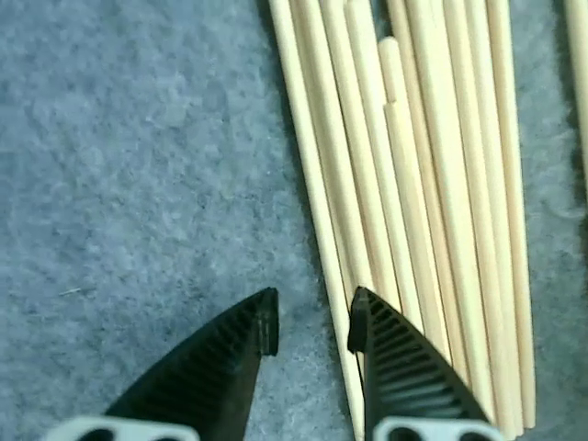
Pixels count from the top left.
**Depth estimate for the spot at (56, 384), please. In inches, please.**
5.7 in

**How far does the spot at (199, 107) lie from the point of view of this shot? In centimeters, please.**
12.2 cm

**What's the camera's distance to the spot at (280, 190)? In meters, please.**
0.129 m

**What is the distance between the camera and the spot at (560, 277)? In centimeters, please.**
14.3 cm

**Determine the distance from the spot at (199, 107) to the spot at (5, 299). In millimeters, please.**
90 mm

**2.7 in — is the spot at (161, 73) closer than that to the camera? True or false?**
False

